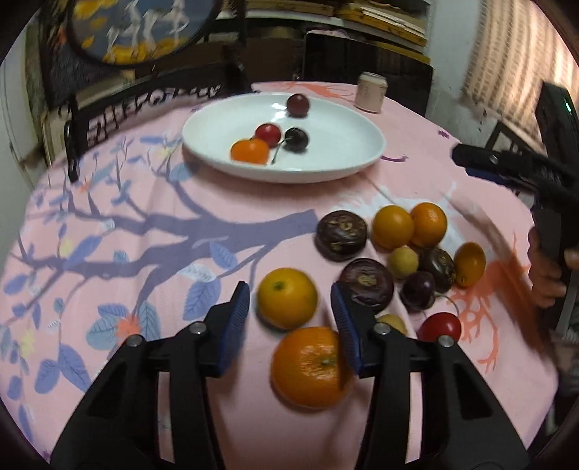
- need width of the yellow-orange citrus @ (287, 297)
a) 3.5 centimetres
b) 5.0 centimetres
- a)
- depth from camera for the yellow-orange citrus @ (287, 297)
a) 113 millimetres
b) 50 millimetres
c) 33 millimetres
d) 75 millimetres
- a)
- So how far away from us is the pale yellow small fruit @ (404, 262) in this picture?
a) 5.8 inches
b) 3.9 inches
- a)
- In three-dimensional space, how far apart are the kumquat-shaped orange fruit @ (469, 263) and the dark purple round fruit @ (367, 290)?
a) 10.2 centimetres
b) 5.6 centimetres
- a)
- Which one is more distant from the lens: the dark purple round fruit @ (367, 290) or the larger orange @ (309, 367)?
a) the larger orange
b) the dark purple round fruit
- b)
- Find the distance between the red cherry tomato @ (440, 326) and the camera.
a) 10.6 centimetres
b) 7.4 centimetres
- a)
